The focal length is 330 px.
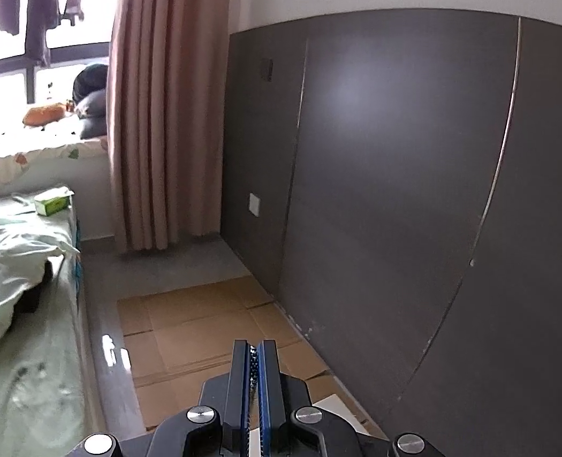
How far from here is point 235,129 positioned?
1.569 m

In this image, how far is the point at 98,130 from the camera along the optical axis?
1.435m

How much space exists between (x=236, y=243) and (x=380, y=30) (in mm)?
1282

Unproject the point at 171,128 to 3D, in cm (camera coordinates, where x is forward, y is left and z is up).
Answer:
(143.7, 50.2, 47.7)

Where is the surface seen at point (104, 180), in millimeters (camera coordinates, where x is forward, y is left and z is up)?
(1492, 883, 263)

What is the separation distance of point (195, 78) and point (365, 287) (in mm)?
1200

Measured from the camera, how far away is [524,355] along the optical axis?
0.513 meters

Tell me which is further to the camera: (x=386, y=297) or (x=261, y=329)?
(x=261, y=329)

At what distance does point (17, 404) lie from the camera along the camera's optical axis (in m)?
0.380

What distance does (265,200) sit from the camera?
1.412 meters

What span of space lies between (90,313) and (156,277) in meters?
0.379

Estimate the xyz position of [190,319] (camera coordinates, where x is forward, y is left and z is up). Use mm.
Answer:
(1279, 370, -371)

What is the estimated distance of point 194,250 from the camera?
177.4 centimetres

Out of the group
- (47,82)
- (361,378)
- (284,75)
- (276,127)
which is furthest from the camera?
(47,82)

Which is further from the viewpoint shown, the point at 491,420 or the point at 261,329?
the point at 261,329

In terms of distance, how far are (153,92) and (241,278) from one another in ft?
3.207

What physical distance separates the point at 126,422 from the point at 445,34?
1.357 metres

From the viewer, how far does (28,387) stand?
0.422 meters

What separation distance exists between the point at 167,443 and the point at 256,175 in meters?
1.431

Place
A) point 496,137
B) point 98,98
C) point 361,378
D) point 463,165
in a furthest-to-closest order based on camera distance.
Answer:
point 98,98
point 361,378
point 463,165
point 496,137

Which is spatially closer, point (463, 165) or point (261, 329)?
point (463, 165)

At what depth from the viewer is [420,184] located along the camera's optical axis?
2.425ft

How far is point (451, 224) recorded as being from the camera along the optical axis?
0.678m
